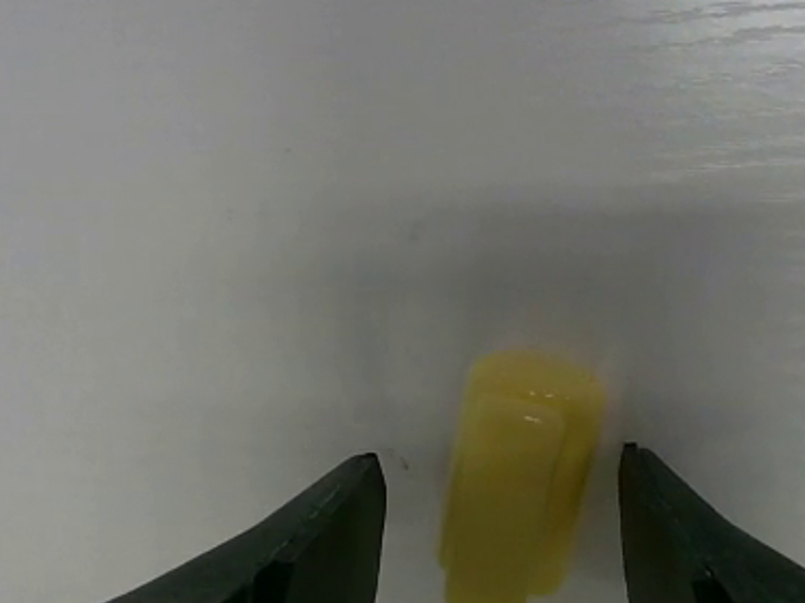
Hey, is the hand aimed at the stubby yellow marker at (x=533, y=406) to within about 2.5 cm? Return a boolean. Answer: true
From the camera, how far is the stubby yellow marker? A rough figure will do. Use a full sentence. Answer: From the viewpoint of this photo, the stubby yellow marker is 14 cm away.
